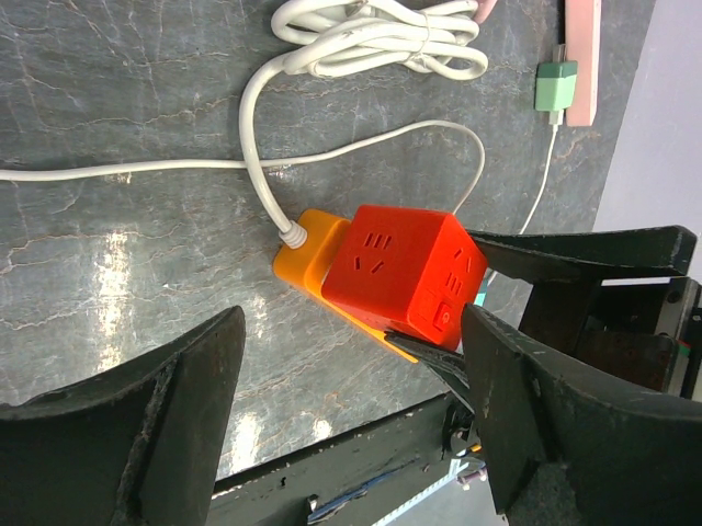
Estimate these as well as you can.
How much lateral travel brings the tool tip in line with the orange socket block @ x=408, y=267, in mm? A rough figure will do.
26 millimetres to the right, approximately.
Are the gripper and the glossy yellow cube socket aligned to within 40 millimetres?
nope
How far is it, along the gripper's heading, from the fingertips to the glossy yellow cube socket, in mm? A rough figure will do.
74 millimetres or so.
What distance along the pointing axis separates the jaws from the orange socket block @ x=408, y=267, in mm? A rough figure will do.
Around 49 millimetres forward.
